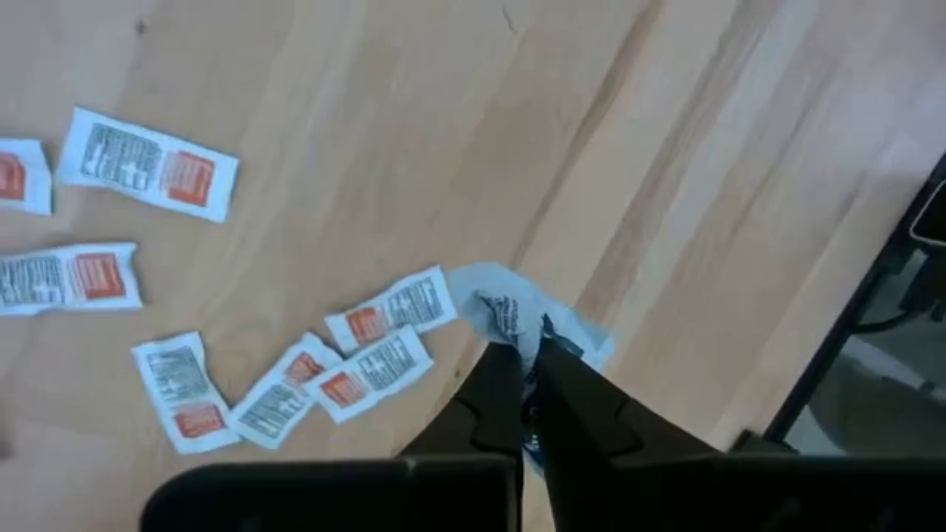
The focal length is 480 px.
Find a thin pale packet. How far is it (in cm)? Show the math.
Location: (271, 411)
Endpoints: (247, 438), (327, 347)
Size in pixels = √((327 - 247)² + (438 - 347)²) = 121 px
Real size ≈ 6.3 cm
Depth = focal length × real size / size in pixels = 480 × 6.3 / 121 = 25.0 cm
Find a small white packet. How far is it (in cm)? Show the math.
Location: (416, 303)
Endpoints: (336, 340), (448, 290)
Size in pixels = √((448 - 336)² + (340 - 290)²) = 123 px
Real size ≈ 6.1 cm
Depth = focal length × real size / size in pixels = 480 × 6.1 / 123 = 23.8 cm
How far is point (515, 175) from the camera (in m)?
0.239
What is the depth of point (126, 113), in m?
0.194
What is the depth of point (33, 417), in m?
0.217
